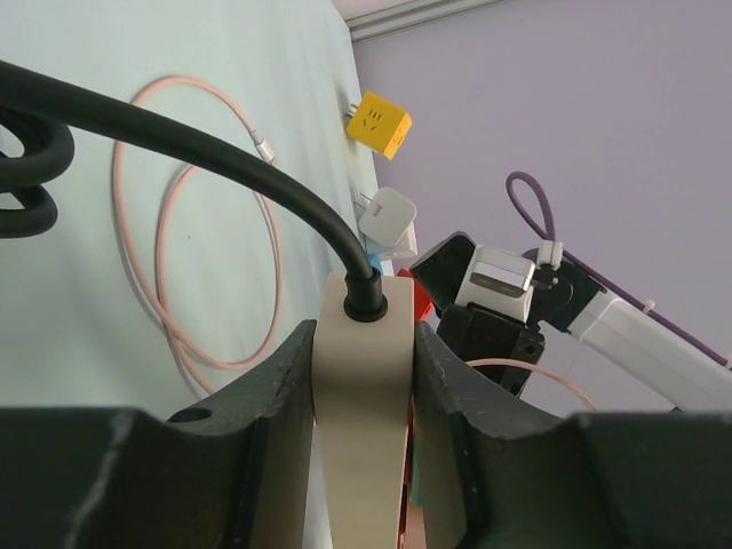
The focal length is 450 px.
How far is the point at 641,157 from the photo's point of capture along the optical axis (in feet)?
2.255

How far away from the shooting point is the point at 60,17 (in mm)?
160

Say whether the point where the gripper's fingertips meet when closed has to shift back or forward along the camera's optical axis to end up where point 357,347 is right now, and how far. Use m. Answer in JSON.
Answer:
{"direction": "back", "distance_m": 0.025}

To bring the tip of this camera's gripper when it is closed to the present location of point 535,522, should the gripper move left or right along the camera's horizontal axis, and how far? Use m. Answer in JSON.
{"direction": "right", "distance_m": 0.020}

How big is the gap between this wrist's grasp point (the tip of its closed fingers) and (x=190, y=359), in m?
0.098

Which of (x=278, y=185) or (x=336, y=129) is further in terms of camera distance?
(x=336, y=129)

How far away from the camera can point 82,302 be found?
0.151 metres

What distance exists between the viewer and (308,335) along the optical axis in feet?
0.420

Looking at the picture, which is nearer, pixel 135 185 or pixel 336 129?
pixel 135 185

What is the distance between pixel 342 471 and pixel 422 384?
0.201 ft

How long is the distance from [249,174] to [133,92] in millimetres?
137

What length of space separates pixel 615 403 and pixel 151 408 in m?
0.807

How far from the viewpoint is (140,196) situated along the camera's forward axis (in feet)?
0.612

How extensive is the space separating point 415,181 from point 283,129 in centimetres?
43.6

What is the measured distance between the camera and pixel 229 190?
26.0 cm

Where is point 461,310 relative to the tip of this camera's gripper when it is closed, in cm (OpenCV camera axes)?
(7.6, 0.8, 21.1)

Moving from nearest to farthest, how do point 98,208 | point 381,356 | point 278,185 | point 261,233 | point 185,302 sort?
point 278,185
point 381,356
point 98,208
point 185,302
point 261,233

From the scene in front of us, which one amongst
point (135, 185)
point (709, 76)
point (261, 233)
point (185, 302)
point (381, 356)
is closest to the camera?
point (381, 356)

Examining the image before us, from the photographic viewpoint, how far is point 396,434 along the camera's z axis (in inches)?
5.43

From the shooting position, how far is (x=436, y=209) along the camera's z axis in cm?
76.8

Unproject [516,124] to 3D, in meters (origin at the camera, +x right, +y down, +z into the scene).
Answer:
(0.235, -0.248, 0.715)

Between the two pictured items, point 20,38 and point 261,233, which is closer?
point 20,38

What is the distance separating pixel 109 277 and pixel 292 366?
101 mm

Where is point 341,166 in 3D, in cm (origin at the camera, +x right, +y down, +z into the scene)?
(-3.3, -13.0, 52.1)

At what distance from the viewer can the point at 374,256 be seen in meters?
0.554

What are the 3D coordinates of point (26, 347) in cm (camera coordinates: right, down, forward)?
(-10.1, 2.0, 13.0)

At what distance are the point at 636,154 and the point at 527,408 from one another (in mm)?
753
